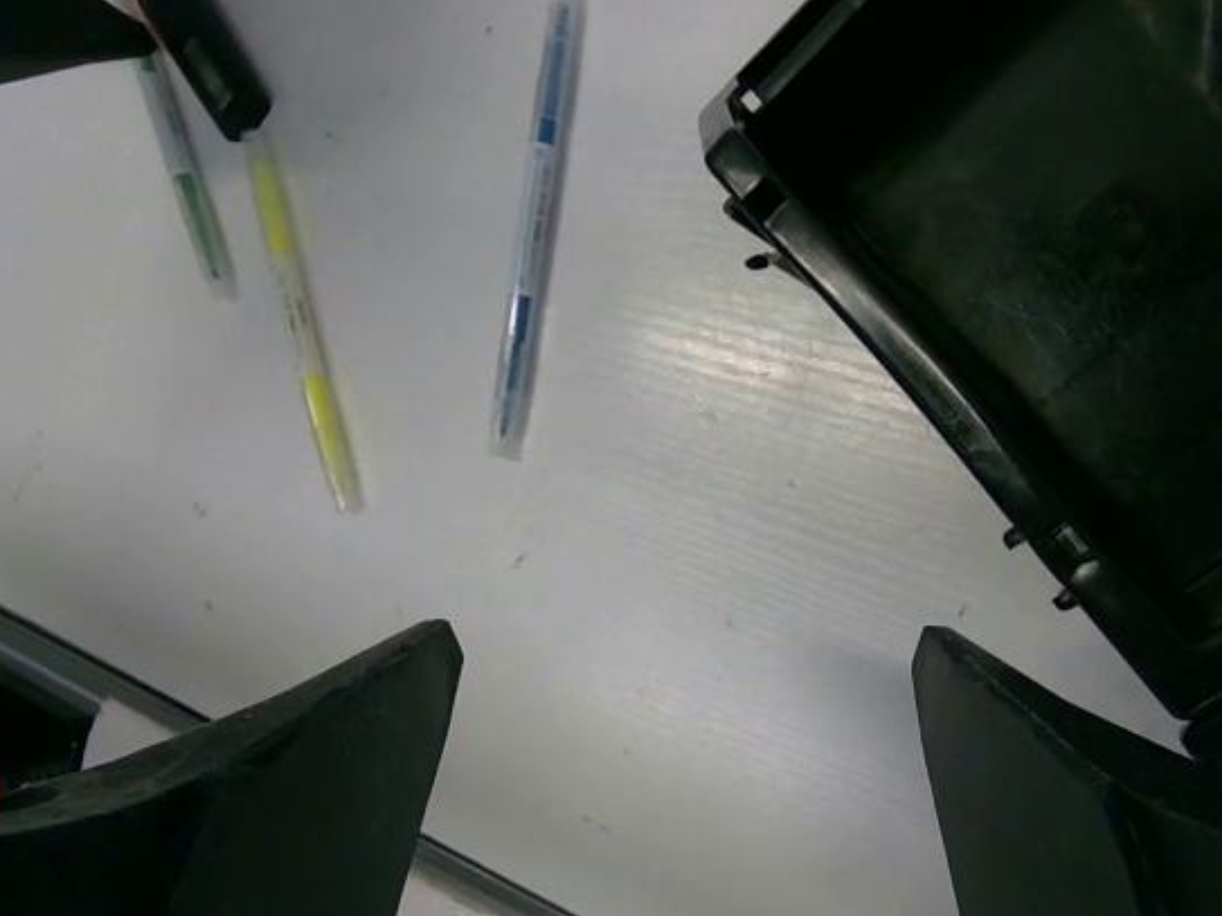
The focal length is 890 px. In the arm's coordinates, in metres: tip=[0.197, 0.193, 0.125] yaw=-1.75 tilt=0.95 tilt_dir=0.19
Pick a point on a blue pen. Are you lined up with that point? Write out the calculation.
Blue pen: at (532, 223)
Going straight down, the gripper lands at: (872, 596)
Error right in the image ≈ -0.111 m
Error up in the image ≈ 0.118 m
Image right, in the arm's axes = (cos(yaw), sin(yaw)) = (cos(-1.75), sin(-1.75)) = (-0.178, -0.984)
Image up, in the arm's axes = (-sin(yaw), cos(yaw)) = (0.984, -0.178)
Move = error right · image right + error up · image up = -0.111 · (-0.178, -0.984) + 0.118 · (0.984, -0.178) = (0.136, 0.088) m
New position = tip + move = (0.197, 0.193) + (0.136, 0.088) = (0.333, 0.281) m
Length of the move = √(0.136² + 0.088²) = 0.162 m
Lined up (within 0.02 m)? 0.162 ≥ 0.02, so no
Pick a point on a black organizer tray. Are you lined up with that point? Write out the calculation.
Black organizer tray: at (1056, 291)
Going straight down, the gripper lands at: (872, 596)
Error right in the image ≈ 0.049 m
Error up in the image ≈ 0.080 m
Image right, in the arm's axes = (cos(yaw), sin(yaw)) = (cos(-1.75), sin(-1.75)) = (-0.178, -0.984)
Image up, in the arm's axes = (-sin(yaw), cos(yaw)) = (0.984, -0.178)
Move = error right · image right + error up · image up = 0.049 · (-0.178, -0.984) + 0.080 · (0.984, -0.178) = (0.070, -0.062) m
New position = tip + move = (0.197, 0.193) + (0.070, -0.062) = (0.267, 0.131) m
Length of the move = √(0.070² + (-0.062)²) = 0.094 m
Lined up (within 0.02 m)? 0.094 ≥ 0.02, so no
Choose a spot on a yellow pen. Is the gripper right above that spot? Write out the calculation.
Yellow pen: at (298, 336)
Going straight down, the gripper lands at: (872, 596)
Error right in the image ≈ -0.221 m
Error up in the image ≈ 0.091 m
Image right, in the arm's axes = (cos(yaw), sin(yaw)) = (cos(-1.75), sin(-1.75)) = (-0.178, -0.984)
Image up, in the arm's axes = (-sin(yaw), cos(yaw)) = (0.984, -0.178)
Move = error right · image right + error up · image up = -0.221 · (-0.178, -0.984) + 0.091 · (0.984, -0.178) = (0.129, 0.201) m
New position = tip + move = (0.197, 0.193) + (0.129, 0.201) = (0.326, 0.394) m
Length of the move = √(0.129² + 0.201²) = 0.239 m
Lined up (within 0.02 m)? 0.239 ≥ 0.02, so no
